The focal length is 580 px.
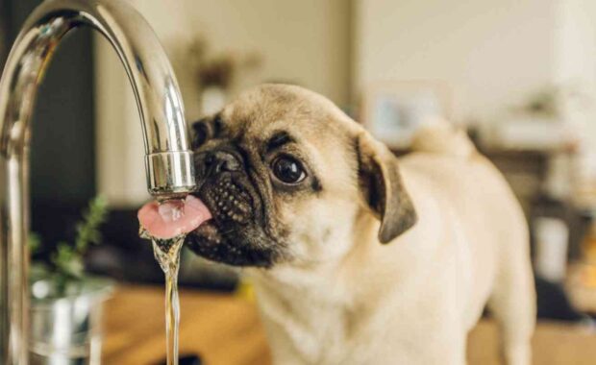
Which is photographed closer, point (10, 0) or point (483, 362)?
point (483, 362)

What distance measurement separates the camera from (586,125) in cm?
286

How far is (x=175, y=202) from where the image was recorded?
1.16ft

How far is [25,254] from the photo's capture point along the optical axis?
0.47 m

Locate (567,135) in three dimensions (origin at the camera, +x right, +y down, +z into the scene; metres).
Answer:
(1.23, -0.21, 2.67)

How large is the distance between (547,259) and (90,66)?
235cm

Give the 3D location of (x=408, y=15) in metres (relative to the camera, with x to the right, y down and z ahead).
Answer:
(0.52, -0.79, 2.77)

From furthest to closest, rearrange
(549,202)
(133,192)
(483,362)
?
(133,192) > (549,202) > (483,362)

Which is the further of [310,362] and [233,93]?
[233,93]

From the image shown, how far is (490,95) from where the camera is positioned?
2865 mm

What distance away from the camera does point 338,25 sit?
323 cm

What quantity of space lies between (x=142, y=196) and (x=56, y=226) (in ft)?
2.59

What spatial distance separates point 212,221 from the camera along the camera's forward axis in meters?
0.44

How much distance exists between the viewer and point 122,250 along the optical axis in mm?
2160

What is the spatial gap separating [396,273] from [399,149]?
69 centimetres

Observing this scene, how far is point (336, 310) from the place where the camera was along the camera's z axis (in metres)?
0.53

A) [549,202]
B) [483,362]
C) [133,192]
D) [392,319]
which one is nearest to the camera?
[392,319]

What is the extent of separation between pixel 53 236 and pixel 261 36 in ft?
5.42

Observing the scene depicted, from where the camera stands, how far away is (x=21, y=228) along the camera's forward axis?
1.53ft

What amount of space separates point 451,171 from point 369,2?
2.53 metres

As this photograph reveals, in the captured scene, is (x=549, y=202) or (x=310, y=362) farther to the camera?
(x=549, y=202)

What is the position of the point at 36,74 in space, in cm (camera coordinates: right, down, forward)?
(-19, -8, 42)

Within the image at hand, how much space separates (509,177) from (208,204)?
274 cm
